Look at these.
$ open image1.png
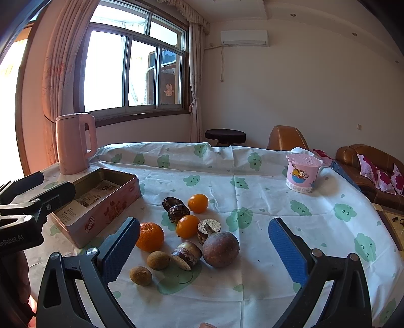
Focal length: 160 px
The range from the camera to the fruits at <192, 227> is 8.7 inches.
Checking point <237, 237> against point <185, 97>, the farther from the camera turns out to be point <185, 97>.
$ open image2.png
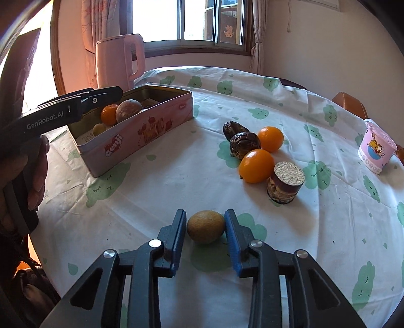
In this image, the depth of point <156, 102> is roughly 12.1 inches.
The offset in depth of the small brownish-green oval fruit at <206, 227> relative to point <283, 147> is -4.1 inches.
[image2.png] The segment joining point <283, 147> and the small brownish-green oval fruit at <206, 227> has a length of 6.8 inches.
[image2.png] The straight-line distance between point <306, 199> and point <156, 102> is 13.0 inches.
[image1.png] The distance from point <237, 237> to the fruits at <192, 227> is 2.9 inches.
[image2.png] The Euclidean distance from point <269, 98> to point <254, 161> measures 10.6 inches.
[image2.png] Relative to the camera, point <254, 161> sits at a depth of 5.8 inches.
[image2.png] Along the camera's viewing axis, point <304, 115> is 11.6 inches out.
